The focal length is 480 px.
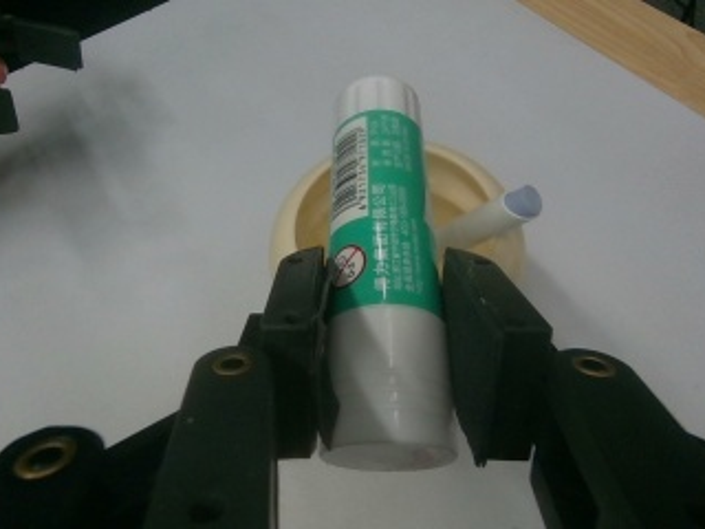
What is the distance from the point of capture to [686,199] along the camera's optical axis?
0.965ft

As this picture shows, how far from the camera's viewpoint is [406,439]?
0.263 feet

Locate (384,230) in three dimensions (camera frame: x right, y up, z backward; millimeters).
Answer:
(7, 7, -101)

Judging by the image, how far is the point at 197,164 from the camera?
0.34 m

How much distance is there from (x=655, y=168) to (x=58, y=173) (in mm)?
412

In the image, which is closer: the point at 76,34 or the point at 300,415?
the point at 300,415

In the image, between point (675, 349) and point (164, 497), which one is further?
point (675, 349)

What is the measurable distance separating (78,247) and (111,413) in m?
0.12

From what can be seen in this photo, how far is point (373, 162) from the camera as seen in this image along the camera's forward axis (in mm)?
114

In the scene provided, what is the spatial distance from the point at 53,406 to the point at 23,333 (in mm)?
56

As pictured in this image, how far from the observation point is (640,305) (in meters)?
0.27

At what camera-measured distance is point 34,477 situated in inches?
2.08

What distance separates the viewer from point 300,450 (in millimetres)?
80

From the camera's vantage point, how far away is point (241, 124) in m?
0.36

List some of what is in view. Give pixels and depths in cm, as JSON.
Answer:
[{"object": "glue stick", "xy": [382, 234], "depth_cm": 10.0}, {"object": "white pen", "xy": [496, 214], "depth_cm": 16.8}, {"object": "holder", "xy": [487, 186], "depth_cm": 19.4}]

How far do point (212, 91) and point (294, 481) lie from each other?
0.29 m

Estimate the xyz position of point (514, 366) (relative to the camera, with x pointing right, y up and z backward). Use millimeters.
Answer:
(24, -15, -73)

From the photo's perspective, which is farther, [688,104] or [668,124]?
[688,104]
